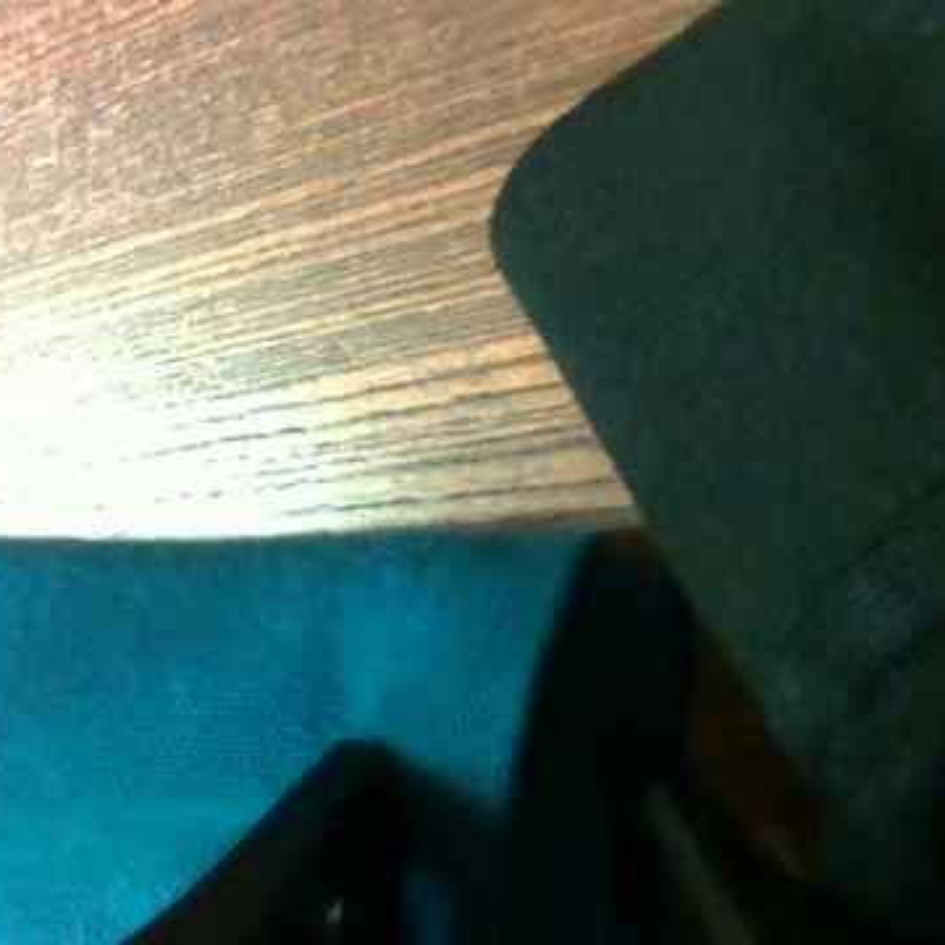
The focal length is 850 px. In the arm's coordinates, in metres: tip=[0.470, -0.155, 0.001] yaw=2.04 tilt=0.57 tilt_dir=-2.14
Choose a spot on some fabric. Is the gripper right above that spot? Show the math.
Fabric: pixel (922, 245)
Spot straight below the gripper: (502, 782)
Error right in the image ≈ 0.043 m
Error up in the image ≈ 0.056 m
Image right, in the arm's axes = (cos(yaw), sin(yaw)) = (cos(2.04), sin(2.04)) = (-0.452, 0.892)
Image up, in the arm's axes = (-sin(yaw), cos(yaw)) = (-0.892, -0.452)
Move = error right · image right + error up · image up = 0.043 · (-0.452, 0.892) + 0.056 · (-0.892, -0.452) = (-0.069, 0.013) m
Target = tip + move = (0.470, -0.155) + (-0.069, 0.013) = (0.401, -0.142) m
Distance to move = √((-0.069)² + 0.013²) = 0.070 m
Lined up (within 0.02 m)? 0.070 ≥ 0.02, so no
